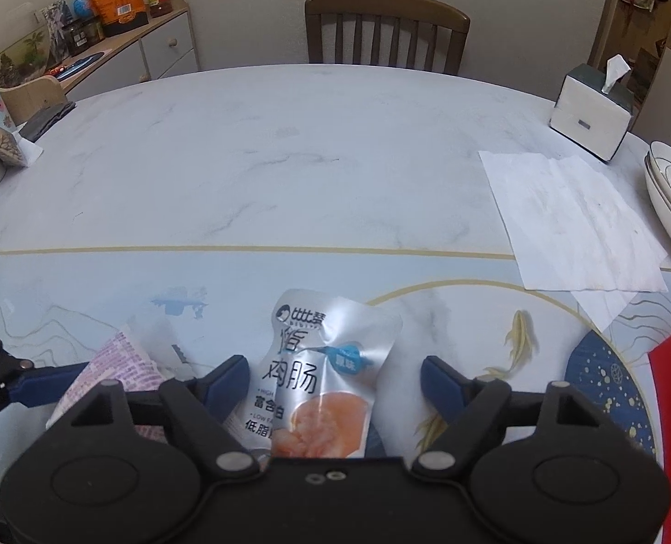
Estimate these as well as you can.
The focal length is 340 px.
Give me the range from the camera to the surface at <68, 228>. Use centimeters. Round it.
Approximately 22 cm.
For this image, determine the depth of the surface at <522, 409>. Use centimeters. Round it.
I'd estimate 8 cm.
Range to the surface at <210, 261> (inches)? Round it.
Maybe 8 in.
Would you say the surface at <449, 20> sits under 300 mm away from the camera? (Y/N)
N.
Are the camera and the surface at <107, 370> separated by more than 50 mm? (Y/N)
Y.
